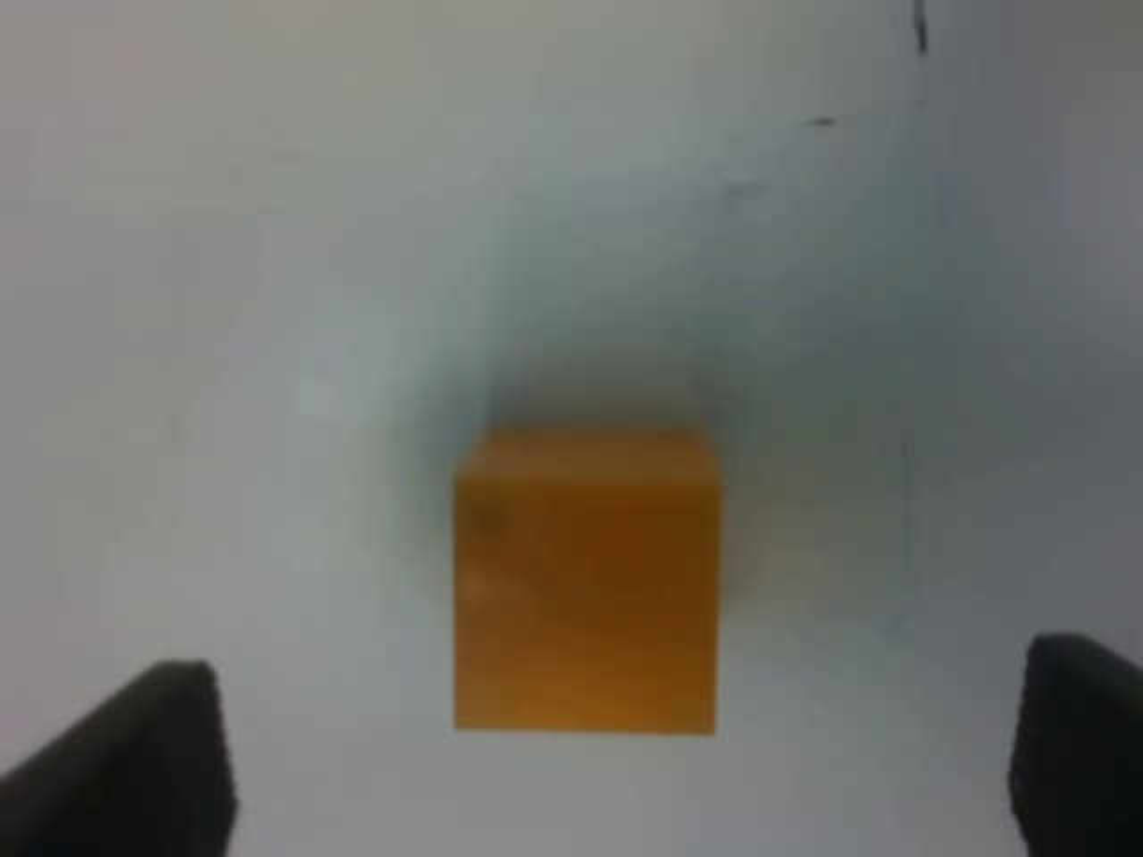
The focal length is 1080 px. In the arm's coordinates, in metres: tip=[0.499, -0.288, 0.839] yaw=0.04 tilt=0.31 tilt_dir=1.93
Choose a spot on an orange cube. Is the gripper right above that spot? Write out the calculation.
Orange cube: at (588, 579)
Spot straight below the gripper: (609, 606)
Gap right in the image ≈ -0.004 m
Gap up in the image ≈ 0.003 m
Image right, in the arm's axes = (cos(yaw), sin(yaw)) = (cos(0.04), sin(0.04)) = (0.999, 0.040)
Image up, in the arm's axes = (-sin(yaw), cos(yaw)) = (-0.040, 0.999)
Move = gap right · image right + gap up · image up = -0.004 · (0.999, 0.040) + 0.003 · (-0.040, 0.999) = (-0.004, 0.003) m
Target = tip + move = (0.499, -0.288) + (-0.004, 0.003) = (0.495, -0.285) m
Distance to move = √((-0.004)² + 0.003²) = 0.005 m
Lined up (within 0.02 m)? 0.005 < 0.02, so yes
